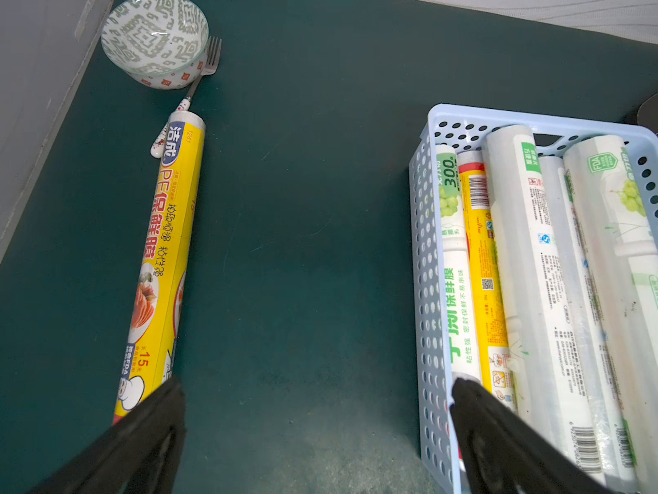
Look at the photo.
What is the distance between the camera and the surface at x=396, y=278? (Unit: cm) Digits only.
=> 31.1
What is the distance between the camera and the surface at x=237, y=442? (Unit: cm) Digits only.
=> 25.8
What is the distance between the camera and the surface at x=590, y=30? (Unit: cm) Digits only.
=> 44.9
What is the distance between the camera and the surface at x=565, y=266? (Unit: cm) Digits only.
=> 28.8
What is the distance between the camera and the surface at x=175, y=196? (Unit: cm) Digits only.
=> 27.9
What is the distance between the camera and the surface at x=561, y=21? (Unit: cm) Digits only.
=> 44.4
